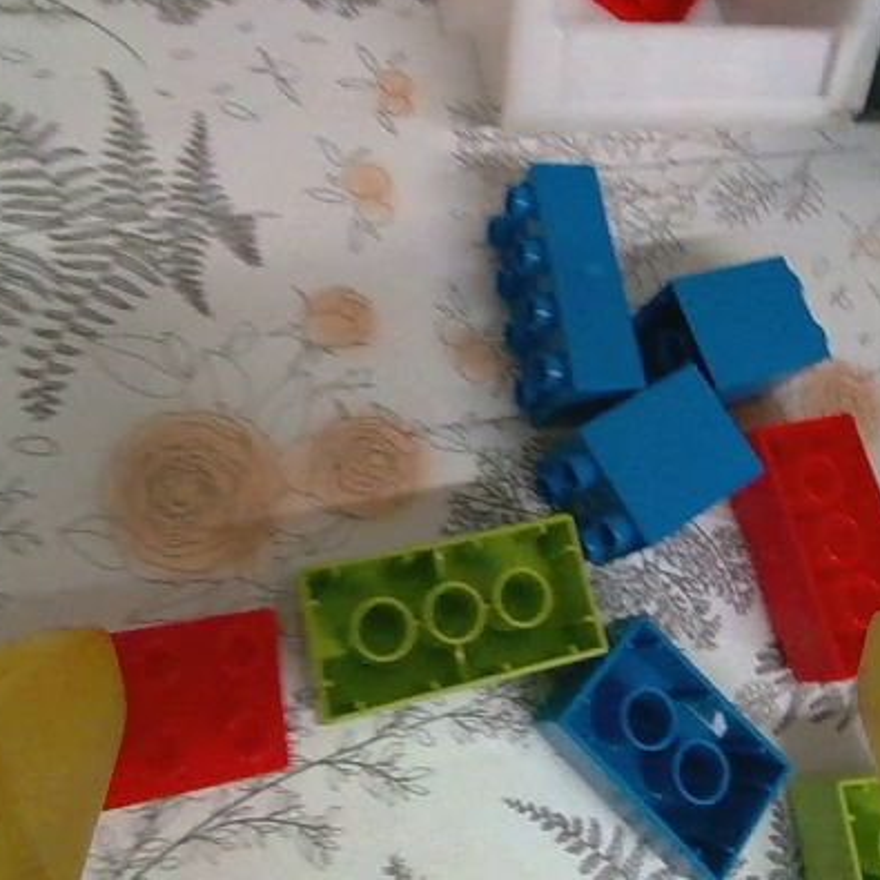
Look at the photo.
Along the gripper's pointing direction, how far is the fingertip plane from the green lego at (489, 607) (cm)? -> 7.9 cm
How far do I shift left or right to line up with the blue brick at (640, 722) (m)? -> 0.036 m right
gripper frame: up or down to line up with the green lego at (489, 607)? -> down
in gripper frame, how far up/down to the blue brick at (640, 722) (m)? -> 0.091 m down
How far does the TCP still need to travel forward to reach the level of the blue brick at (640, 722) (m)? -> 0.071 m
